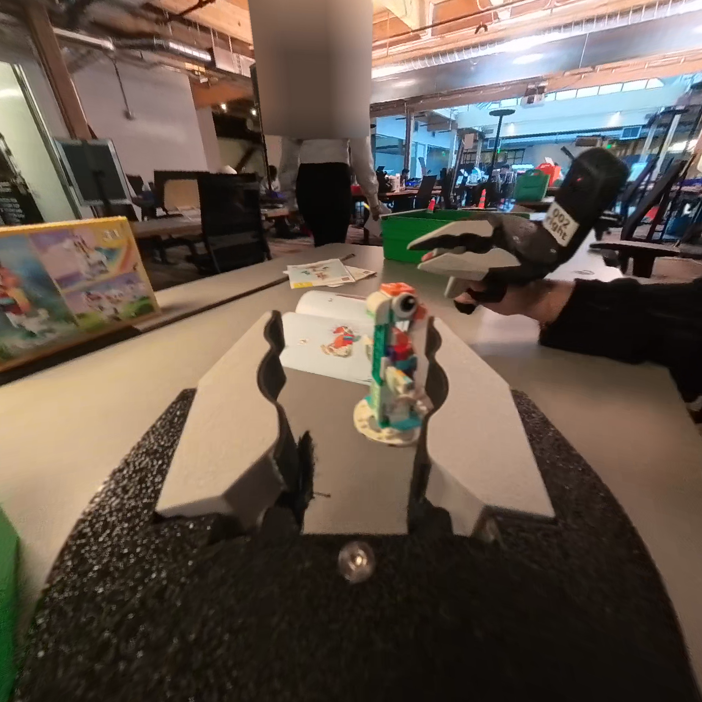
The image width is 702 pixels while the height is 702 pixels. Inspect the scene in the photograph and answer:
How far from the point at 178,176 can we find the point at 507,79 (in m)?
5.627

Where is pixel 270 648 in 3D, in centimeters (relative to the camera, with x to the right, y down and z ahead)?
(-1.1, 4.0, 4.1)

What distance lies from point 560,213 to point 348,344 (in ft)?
0.842

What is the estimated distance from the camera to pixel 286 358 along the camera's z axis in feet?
1.157

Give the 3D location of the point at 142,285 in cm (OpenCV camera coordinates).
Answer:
(-30.4, -9.7, 44.8)

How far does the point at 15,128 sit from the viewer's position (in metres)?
4.245

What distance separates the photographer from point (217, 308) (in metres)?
0.500

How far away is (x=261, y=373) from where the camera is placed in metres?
0.096

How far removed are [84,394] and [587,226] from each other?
1.683 feet

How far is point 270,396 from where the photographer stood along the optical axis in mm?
93

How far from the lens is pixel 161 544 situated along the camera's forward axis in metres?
0.056

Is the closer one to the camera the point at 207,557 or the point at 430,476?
the point at 207,557

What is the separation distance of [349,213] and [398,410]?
1.800 metres

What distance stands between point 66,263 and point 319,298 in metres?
0.310

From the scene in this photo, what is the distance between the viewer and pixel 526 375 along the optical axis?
31.2cm

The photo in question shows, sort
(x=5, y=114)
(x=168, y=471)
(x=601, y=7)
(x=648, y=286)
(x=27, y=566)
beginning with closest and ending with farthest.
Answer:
(x=168, y=471)
(x=27, y=566)
(x=648, y=286)
(x=601, y=7)
(x=5, y=114)

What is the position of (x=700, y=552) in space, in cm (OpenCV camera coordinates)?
(18.8, 10.8, 16.3)

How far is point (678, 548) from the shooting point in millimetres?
165

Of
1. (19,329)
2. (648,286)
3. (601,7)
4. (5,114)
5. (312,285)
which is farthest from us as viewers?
(5,114)

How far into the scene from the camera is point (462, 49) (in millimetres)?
4702

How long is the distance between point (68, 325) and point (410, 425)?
0.433 m

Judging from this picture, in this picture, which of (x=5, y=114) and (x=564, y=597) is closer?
(x=564, y=597)

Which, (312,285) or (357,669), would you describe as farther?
(312,285)
